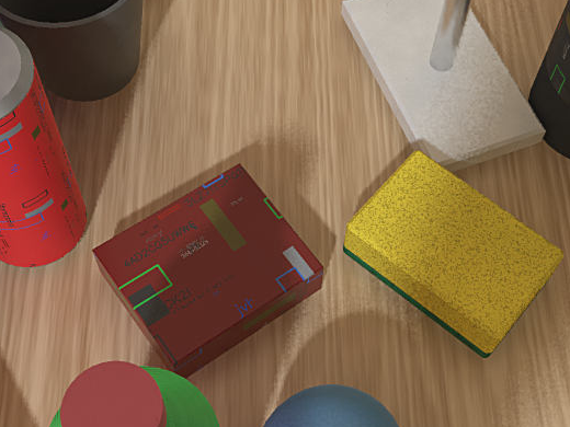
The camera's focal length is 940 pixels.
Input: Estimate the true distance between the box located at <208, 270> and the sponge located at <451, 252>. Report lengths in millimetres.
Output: 118
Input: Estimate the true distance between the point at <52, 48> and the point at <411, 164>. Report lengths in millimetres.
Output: 190
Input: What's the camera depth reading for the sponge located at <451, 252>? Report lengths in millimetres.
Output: 458
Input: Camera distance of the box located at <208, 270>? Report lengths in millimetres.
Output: 454
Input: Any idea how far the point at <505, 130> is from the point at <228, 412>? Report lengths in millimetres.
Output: 213
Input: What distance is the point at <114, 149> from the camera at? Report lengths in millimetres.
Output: 518
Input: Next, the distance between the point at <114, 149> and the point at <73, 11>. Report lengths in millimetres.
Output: 91
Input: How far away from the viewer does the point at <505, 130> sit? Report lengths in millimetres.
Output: 511
